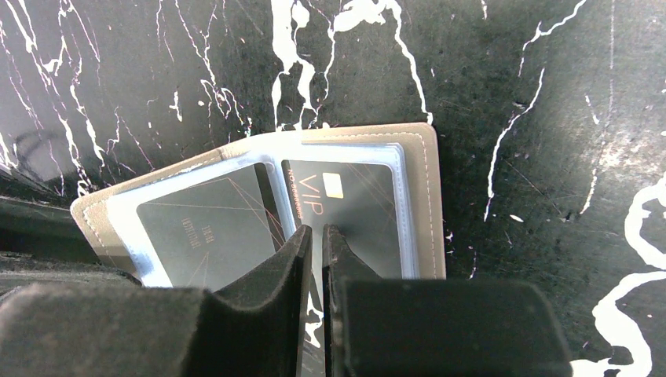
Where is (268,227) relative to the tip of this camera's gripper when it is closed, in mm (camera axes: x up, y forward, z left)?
(0, 21, 25)

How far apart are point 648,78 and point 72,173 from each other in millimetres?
355

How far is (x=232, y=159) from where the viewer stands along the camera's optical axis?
161mm

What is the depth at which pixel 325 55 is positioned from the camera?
0.420ft

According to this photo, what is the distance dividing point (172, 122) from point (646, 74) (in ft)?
0.65

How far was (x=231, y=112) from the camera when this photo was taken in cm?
16.4

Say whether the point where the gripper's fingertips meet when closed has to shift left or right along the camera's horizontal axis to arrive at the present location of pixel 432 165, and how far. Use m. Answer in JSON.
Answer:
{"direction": "right", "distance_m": 0.044}

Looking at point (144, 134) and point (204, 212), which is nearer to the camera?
point (204, 212)

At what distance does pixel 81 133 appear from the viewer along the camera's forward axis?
0.24 metres

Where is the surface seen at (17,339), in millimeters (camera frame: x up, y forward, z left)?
(-13, 30, 28)

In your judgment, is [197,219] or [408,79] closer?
[408,79]

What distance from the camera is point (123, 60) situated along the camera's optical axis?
186 mm

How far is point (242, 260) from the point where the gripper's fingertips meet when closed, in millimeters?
55

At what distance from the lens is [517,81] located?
0.334 ft

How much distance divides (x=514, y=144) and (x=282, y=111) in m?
0.09

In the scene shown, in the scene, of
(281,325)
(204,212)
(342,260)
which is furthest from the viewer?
(204,212)

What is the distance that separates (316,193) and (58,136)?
24.2 cm

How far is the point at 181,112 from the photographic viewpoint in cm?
18.1

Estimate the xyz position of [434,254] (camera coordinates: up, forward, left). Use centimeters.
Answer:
(-2.5, 13.8, -4.1)

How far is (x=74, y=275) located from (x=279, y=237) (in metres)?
0.08

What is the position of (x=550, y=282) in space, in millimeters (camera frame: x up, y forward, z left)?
(-33, 124, -80)

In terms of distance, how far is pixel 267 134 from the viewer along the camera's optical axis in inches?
6.23

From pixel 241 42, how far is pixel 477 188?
0.368ft

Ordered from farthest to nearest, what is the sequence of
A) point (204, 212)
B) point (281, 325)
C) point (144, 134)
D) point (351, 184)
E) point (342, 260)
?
point (144, 134)
point (204, 212)
point (351, 184)
point (342, 260)
point (281, 325)

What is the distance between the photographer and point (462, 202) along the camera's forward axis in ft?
0.42

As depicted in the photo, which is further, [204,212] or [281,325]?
[204,212]

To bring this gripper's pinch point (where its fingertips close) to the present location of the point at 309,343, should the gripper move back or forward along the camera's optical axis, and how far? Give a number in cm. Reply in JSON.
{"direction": "forward", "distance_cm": 6.9}
